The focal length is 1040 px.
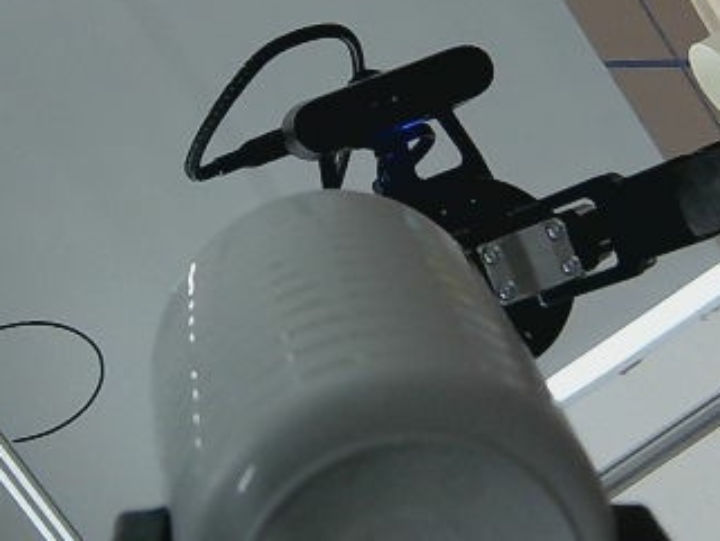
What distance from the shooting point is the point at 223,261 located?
187 mm

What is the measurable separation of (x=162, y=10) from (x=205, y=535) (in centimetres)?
236.4

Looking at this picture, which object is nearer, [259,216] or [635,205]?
[259,216]

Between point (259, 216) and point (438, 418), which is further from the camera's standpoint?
point (259, 216)

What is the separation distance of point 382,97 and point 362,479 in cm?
32.3

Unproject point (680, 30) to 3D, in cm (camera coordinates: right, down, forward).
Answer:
(31.4, -23.5, 102.2)

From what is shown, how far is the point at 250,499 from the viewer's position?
0.14 m

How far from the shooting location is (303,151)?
0.45 m

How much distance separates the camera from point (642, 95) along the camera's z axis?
125.4 cm

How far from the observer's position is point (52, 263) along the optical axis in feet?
8.06

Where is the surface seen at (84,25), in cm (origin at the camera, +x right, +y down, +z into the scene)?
(-63.9, -56.6, 235.7)

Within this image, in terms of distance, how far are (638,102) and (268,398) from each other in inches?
48.13

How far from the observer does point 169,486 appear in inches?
6.02

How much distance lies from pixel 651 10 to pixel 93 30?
1620 millimetres

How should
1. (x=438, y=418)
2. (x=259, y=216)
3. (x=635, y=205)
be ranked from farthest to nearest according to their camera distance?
(x=635, y=205) → (x=259, y=216) → (x=438, y=418)

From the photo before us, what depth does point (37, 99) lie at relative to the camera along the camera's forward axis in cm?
237.7

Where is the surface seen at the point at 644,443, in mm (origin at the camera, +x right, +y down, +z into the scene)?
(399, 241, 1517)

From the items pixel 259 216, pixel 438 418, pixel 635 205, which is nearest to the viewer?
pixel 438 418

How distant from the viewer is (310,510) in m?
0.14

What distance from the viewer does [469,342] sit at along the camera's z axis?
150mm

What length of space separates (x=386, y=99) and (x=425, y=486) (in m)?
0.32

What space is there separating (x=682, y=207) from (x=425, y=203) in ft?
0.32
